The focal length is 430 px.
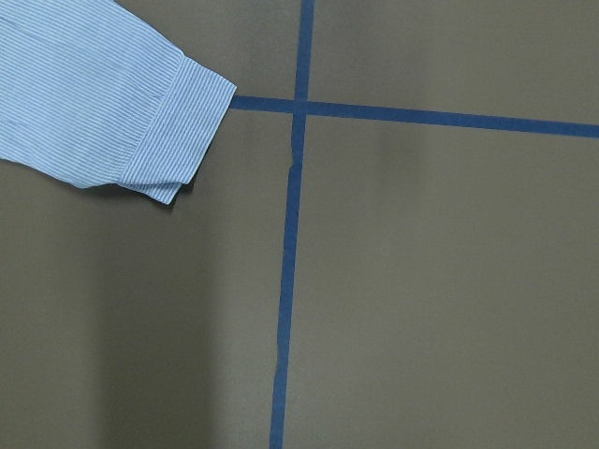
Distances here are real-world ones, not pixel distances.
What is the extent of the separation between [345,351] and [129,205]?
0.199 meters

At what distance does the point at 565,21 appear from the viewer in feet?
1.096

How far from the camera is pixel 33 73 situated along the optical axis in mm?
316

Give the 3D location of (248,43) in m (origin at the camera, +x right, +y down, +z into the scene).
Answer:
(-0.039, -0.134, 0.323)

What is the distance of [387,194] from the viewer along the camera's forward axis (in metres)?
0.333

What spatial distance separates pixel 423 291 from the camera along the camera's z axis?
338mm

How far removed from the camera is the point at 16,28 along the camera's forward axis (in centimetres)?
31.6

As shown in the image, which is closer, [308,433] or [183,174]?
[183,174]

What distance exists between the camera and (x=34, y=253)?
321mm

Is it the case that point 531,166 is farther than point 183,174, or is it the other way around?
point 531,166

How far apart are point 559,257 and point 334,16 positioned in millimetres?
257

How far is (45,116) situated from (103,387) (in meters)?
0.207

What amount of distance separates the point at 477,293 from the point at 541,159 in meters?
0.116

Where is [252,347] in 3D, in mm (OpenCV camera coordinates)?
(-37, 96, 333)

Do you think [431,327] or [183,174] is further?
[431,327]

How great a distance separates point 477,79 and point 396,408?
264 mm

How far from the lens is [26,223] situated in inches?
12.61

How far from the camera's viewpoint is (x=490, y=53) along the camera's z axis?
0.332 m

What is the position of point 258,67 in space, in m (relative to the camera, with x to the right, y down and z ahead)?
(-0.031, -0.116, 0.324)

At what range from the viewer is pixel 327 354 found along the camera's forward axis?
336mm

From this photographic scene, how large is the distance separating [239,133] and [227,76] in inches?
1.69
